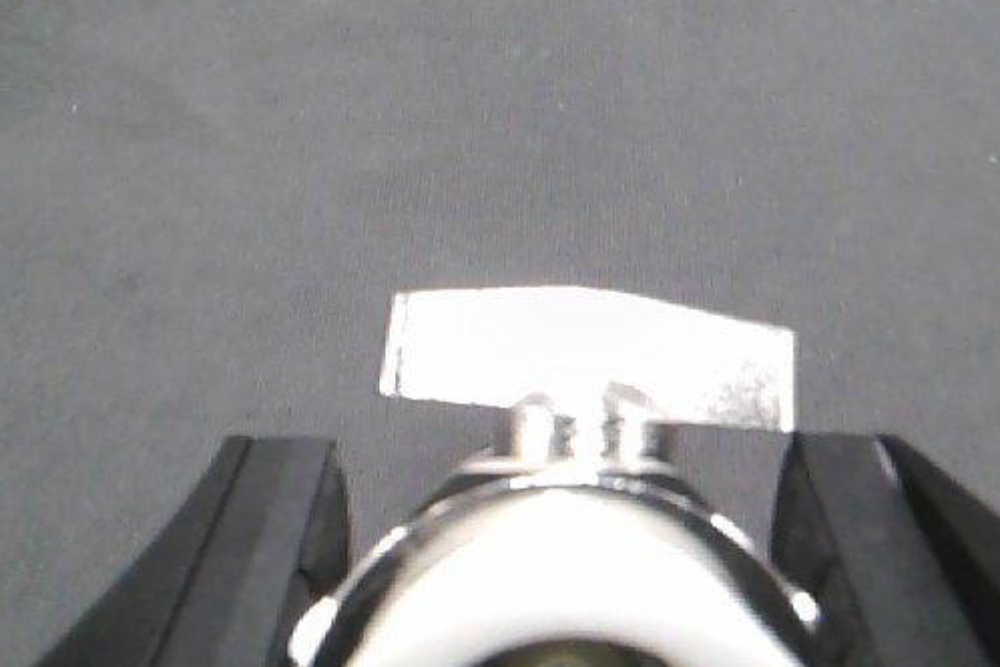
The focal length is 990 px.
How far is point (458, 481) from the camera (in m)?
0.111
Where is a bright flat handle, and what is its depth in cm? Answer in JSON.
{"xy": [591, 356], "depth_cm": 13.9}
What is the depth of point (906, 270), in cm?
47.4
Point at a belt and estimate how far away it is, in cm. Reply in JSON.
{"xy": [523, 51], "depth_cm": 58.2}
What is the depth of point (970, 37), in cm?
60.0
